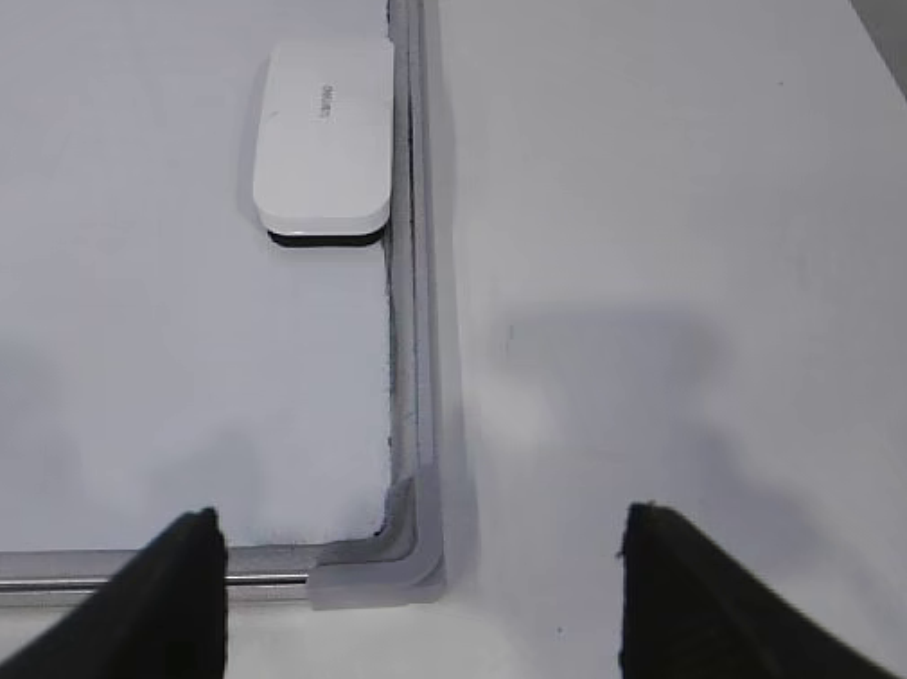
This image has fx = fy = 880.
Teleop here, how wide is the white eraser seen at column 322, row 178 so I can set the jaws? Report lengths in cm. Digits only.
6.0
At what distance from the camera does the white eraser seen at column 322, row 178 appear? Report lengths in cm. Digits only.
39.2
